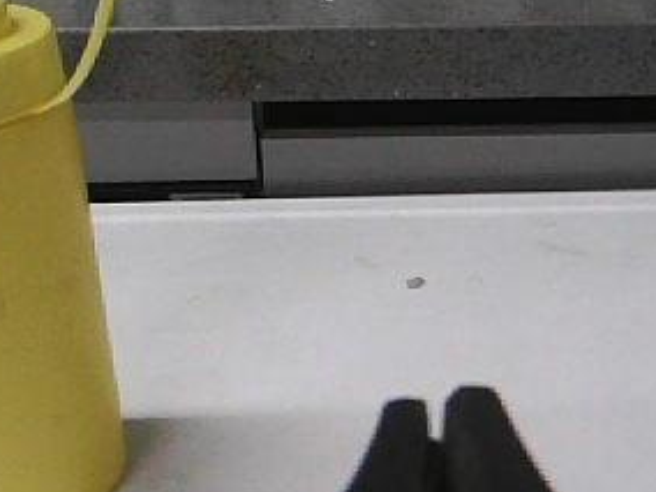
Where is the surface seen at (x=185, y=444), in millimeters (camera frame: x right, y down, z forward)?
(-51, 72, 428)

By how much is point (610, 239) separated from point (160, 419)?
0.767 ft

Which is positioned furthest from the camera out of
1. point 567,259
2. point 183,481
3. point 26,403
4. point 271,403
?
point 567,259

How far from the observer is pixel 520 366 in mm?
456

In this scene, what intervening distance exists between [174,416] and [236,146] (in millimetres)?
202

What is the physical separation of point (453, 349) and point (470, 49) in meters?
0.163

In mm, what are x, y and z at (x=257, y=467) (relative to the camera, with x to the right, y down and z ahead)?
(-24, 78, 414)

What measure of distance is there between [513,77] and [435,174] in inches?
2.95

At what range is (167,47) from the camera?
22.29 inches

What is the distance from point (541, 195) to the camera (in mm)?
591

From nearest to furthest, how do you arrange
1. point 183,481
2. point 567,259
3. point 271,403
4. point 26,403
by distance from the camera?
point 26,403 < point 183,481 < point 271,403 < point 567,259

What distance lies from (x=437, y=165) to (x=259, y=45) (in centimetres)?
11.5

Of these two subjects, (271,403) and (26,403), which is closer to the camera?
(26,403)

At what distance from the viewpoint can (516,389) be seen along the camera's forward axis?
0.443 meters

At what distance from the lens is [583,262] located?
0.525 m

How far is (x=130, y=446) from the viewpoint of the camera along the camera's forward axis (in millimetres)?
429

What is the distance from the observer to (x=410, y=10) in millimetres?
576

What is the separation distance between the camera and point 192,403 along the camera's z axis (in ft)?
1.478

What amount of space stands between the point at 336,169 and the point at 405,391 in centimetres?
19.2

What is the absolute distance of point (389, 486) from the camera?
0.312 feet

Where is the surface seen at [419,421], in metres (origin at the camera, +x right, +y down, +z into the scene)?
(0.009, 0.017, 0.109)

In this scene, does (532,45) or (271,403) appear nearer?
(271,403)

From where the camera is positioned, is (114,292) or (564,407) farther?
(114,292)
